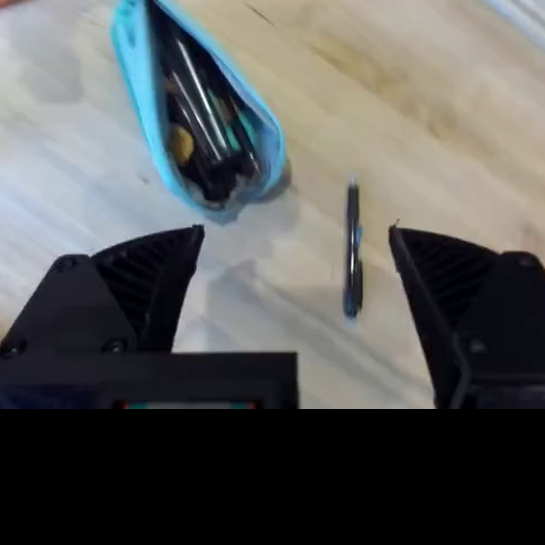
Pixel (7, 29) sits 0.421 meters from the camera.
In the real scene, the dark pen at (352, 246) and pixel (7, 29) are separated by 0.401 meters, point to point.
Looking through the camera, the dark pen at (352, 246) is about 0.400 meters away.
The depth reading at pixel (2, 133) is 0.406 meters.
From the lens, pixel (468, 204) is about 0.421 meters away.
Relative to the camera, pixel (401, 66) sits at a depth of 0.440 meters.
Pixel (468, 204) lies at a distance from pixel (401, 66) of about 0.164 meters.
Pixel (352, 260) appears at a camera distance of 0.397 meters.
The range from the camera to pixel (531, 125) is 0.438 meters.
